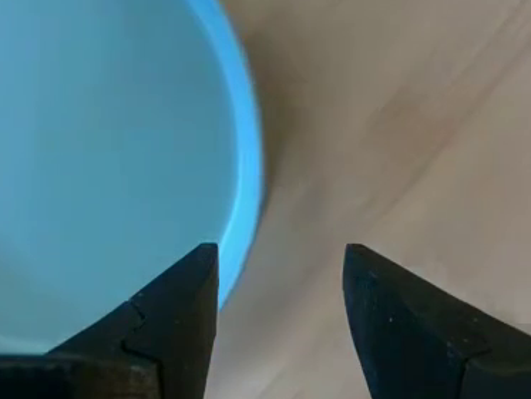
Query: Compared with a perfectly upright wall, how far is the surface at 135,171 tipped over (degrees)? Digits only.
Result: 89
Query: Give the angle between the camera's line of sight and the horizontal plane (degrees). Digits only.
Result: 70
